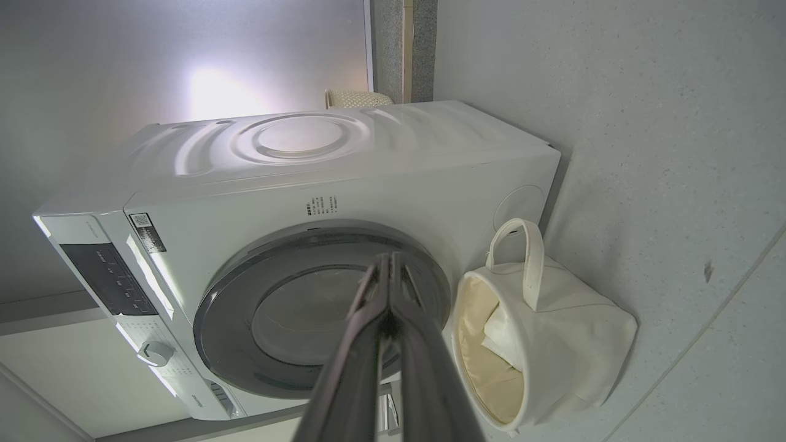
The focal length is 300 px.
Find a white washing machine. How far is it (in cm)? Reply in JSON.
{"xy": [219, 231], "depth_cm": 45.0}
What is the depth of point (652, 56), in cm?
40.7
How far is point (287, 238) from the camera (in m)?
0.462
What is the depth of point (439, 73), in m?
1.066
